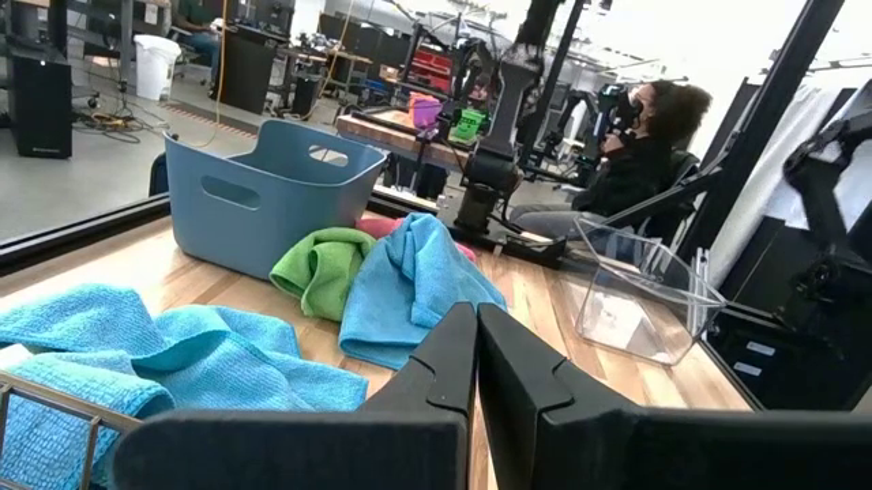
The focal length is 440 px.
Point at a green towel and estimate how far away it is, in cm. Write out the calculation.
Pixel: (316, 270)
Opposite edges: (287, 252), (352, 281)
Size in pixels = sqrt((352 - 287)^2 + (281 - 252)^2) = 71 px
True size ≈ 6.6 cm
Depth = focal length * true size / size in pixels = 440 * 6.6 / 71 = 40.9 cm
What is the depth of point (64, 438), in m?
0.185
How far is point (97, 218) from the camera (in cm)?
45.3
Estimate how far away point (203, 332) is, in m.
0.266
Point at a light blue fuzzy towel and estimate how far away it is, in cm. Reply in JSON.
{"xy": [210, 355], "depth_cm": 26.4}
